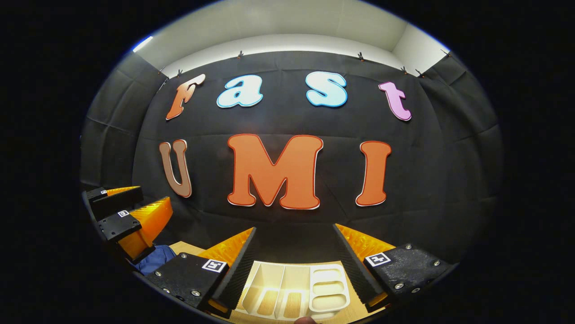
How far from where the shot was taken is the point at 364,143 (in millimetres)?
522

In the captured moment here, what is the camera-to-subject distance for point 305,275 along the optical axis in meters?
0.34

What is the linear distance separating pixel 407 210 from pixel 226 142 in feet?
3.06

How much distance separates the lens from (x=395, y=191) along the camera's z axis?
0.52 m

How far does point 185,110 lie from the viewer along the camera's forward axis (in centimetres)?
55.7

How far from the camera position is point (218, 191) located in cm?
54.0

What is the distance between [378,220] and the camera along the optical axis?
0.53 meters

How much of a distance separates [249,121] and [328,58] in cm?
63.2

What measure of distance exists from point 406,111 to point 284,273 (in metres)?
1.01

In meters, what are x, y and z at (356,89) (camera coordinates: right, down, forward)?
(0.332, -0.428, 0.563)

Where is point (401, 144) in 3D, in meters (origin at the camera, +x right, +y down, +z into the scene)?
(0.540, -0.118, 0.529)

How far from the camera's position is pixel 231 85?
59.6 centimetres

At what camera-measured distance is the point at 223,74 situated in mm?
599

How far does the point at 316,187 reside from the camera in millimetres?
518

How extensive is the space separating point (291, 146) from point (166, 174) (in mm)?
658

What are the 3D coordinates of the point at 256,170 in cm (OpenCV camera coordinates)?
(-11.8, 1.9, 51.9)

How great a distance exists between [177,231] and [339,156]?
966mm

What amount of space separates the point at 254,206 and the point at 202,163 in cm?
29.9
